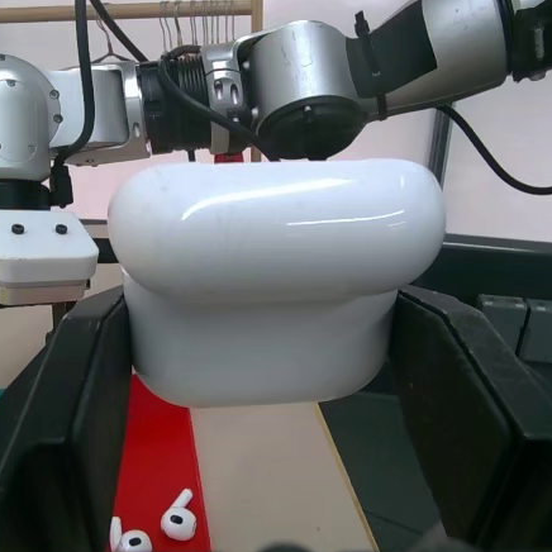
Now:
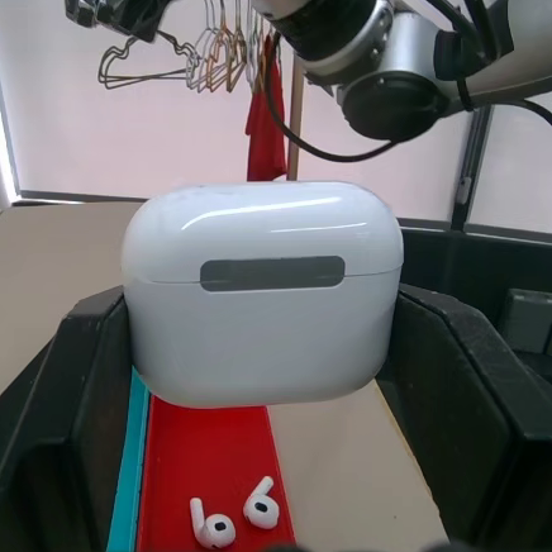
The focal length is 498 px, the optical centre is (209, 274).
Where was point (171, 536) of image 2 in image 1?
out of view
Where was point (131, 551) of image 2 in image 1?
out of view
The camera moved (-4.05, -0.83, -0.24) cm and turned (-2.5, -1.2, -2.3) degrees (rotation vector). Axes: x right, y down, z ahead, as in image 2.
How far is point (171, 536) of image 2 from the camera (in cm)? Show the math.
Match in image 1: out of view, so can't triangulate
Estimated depth ≈ 23.8 cm
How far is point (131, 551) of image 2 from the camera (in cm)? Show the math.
Match in image 1: out of view, so can't triangulate
Estimated depth ≈ 22.1 cm
